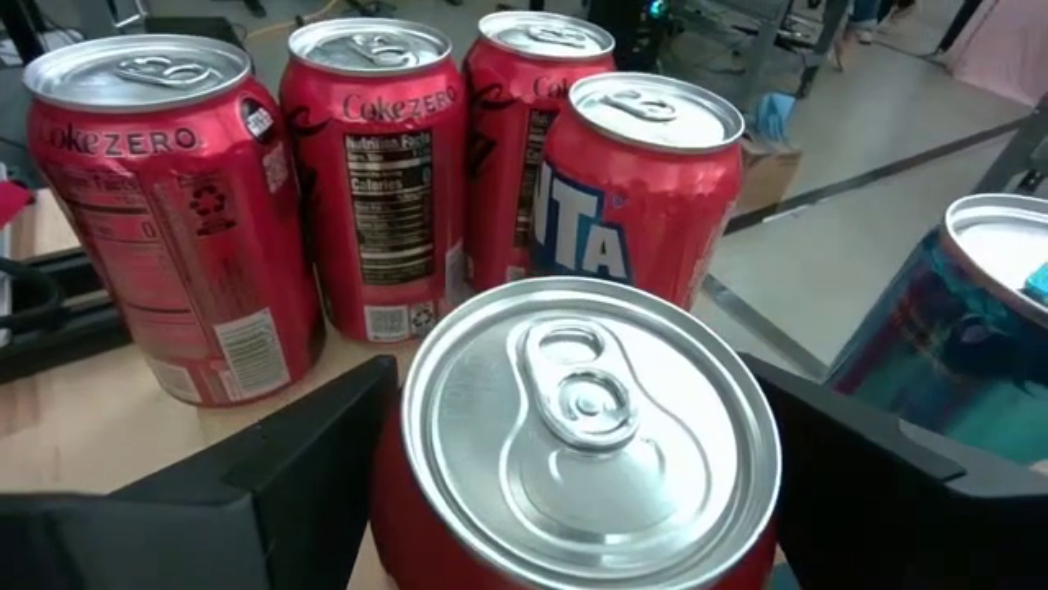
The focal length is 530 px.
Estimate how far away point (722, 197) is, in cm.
15.7
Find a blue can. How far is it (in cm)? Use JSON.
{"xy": [983, 312], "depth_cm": 9.2}
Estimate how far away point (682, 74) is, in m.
2.76
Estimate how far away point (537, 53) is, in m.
0.19
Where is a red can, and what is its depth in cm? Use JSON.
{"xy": [591, 430], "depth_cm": 7.2}
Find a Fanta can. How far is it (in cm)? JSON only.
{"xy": [644, 195], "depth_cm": 14.9}
